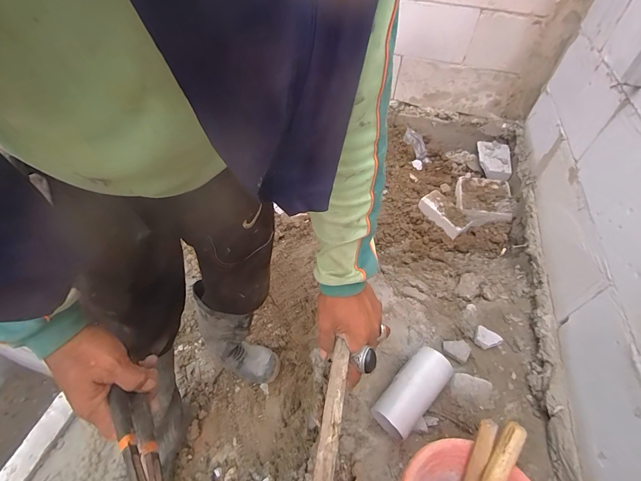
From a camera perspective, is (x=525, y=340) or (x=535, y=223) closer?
(x=525, y=340)

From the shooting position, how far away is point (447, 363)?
2.406ft

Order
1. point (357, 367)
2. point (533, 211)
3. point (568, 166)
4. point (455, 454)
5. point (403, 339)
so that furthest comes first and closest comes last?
1. point (533, 211)
2. point (568, 166)
3. point (403, 339)
4. point (455, 454)
5. point (357, 367)

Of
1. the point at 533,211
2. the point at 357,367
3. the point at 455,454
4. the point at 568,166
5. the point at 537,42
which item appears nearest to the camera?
the point at 357,367

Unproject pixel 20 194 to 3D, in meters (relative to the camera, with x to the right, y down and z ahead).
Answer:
(-0.158, -0.024, 0.168)

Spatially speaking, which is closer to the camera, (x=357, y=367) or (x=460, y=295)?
(x=357, y=367)

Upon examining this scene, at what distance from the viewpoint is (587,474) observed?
0.605 metres

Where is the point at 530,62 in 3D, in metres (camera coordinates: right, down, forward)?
(0.833, -0.702, 1.260)

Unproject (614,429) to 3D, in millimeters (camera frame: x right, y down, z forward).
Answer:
(525, 337, 570)

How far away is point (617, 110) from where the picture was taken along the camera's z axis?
2.599ft

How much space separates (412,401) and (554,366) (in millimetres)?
367

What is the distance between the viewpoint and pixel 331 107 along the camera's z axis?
22.9 cm

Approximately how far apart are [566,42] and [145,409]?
164.0cm

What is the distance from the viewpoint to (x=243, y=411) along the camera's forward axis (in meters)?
0.934

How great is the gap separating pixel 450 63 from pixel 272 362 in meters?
1.368

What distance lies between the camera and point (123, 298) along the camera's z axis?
51.2cm

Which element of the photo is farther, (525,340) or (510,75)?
(510,75)

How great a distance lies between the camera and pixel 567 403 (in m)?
0.687

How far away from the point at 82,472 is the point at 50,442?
132 mm

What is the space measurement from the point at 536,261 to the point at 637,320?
0.392 m

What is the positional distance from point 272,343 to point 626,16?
1.369m

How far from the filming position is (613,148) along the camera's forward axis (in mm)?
773

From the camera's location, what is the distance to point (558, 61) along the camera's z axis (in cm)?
120.4
